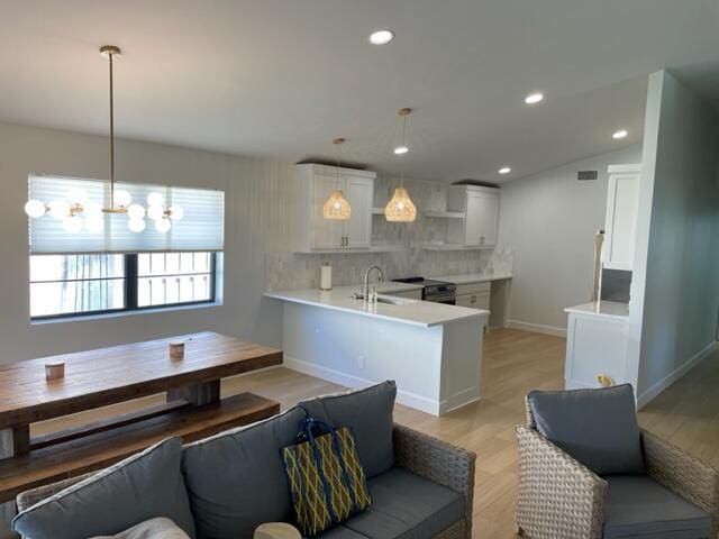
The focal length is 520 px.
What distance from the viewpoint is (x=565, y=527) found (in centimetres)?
241

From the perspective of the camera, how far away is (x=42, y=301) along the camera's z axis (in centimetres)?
425

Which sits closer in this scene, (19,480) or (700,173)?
(19,480)

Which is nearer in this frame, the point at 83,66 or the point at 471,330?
the point at 83,66

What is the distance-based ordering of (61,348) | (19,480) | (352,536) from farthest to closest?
1. (61,348)
2. (19,480)
3. (352,536)

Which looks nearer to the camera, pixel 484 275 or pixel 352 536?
pixel 352 536

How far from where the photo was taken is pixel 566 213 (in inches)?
312

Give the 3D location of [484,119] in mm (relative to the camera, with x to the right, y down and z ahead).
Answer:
(1218, -1458, 5094)

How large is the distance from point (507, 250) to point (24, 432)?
7366mm

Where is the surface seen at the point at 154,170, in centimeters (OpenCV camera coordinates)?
(-184, -89, 470)

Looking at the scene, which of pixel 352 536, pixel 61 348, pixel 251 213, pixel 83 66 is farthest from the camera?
pixel 251 213

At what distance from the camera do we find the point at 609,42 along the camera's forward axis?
3.70 meters

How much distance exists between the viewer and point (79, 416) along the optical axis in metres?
4.40

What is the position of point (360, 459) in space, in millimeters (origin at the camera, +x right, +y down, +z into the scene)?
(3, 875, 2408)

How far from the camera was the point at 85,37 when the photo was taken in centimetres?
276

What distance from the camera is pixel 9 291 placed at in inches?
157

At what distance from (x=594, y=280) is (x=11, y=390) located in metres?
6.48

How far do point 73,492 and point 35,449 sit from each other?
1436 mm

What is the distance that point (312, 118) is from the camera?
4465 mm

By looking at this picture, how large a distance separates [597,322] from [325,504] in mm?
3804

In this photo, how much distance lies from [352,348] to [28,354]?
2784 mm

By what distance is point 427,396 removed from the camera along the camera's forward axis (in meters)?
4.66

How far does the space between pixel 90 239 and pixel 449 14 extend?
3.29 m
